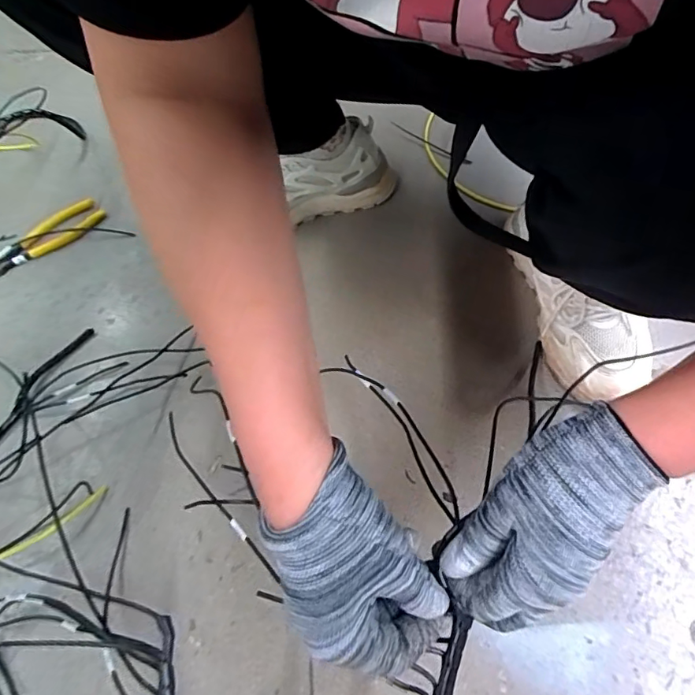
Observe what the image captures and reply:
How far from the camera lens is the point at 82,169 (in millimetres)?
723

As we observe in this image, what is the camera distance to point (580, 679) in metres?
0.395

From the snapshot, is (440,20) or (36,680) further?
(36,680)

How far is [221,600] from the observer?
457 millimetres

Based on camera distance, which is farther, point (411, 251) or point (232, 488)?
point (411, 251)

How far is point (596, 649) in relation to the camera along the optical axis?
0.400 m

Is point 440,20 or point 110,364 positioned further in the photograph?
point 110,364

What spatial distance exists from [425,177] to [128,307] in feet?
1.312

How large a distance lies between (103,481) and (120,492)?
2.2 cm

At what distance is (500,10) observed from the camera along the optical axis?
161 mm

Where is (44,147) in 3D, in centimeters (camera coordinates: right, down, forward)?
(-44.1, -29.7, 75.6)

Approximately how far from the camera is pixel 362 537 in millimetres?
261

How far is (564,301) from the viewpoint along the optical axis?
0.462 m

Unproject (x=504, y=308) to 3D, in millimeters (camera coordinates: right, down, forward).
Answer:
(177, -45, 543)

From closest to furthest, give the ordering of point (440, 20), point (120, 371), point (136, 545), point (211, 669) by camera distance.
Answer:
1. point (440, 20)
2. point (211, 669)
3. point (136, 545)
4. point (120, 371)

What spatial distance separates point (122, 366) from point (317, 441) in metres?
0.371

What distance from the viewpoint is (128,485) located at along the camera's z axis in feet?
1.677

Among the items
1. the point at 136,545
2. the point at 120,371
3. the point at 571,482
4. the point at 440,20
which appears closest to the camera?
the point at 440,20

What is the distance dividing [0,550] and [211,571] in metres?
0.185

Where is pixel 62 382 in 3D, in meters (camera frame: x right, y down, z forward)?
(-0.290, 0.032, 0.556)

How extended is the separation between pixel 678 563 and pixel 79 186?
2.668ft

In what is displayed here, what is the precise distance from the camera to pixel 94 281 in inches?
24.57

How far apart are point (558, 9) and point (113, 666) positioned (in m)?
0.495
